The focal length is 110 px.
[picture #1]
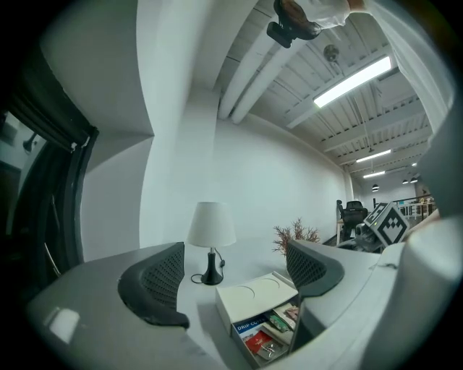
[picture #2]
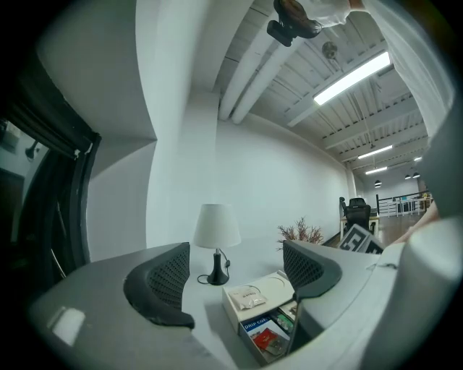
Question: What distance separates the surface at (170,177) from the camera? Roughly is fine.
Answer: 778 millimetres

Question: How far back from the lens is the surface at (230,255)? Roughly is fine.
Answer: 668 millimetres

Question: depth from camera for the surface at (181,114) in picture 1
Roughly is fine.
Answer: 894 millimetres

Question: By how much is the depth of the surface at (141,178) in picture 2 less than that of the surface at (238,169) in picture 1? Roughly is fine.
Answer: 1007 millimetres

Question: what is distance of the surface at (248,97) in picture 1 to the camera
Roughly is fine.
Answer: 1072 millimetres

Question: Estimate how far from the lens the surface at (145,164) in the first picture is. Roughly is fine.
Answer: 330 millimetres

